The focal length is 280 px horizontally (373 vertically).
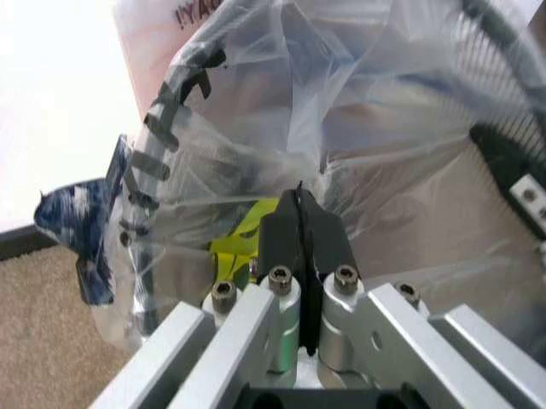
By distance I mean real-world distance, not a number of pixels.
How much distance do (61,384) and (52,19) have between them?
36.9 cm

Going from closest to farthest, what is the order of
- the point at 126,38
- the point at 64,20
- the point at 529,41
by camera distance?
the point at 529,41, the point at 126,38, the point at 64,20

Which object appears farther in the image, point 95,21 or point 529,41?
point 95,21

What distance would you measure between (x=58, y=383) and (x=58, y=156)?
0.248 meters

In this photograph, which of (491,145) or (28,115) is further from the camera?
(28,115)

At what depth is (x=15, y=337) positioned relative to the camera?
0.426 metres

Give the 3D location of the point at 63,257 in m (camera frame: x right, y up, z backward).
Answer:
(-0.366, -0.066, -0.482)

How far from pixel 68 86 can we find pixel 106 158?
0.323 ft

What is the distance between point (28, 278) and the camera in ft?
1.526

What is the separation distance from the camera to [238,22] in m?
0.134

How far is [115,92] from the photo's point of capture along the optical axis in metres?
0.356

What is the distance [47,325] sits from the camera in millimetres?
436

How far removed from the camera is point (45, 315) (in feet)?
1.449

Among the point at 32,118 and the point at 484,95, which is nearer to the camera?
the point at 484,95

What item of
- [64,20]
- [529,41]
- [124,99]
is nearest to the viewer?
[529,41]

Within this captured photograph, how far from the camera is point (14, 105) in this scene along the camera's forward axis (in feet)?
1.074

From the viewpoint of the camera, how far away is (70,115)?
0.355 metres

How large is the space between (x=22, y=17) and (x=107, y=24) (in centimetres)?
7.5

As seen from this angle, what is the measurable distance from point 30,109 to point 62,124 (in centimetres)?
3.3

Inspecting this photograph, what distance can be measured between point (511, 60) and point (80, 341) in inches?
21.84

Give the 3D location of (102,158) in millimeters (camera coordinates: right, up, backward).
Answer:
(-254, 55, -414)

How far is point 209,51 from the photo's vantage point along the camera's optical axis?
129mm

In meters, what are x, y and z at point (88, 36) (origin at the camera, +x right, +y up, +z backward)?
(-0.204, 0.142, -0.304)
